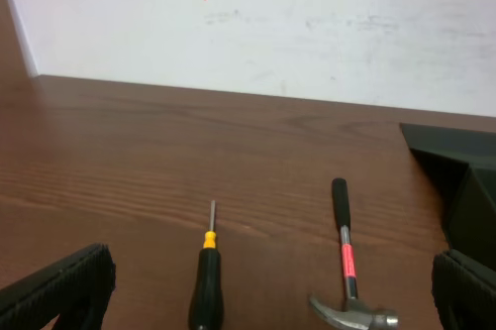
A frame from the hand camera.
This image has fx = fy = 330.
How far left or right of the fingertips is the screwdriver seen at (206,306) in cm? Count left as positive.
5.0

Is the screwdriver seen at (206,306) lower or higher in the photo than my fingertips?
lower

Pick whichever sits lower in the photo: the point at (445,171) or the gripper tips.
the gripper tips

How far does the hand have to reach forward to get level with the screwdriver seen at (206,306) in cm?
9.5

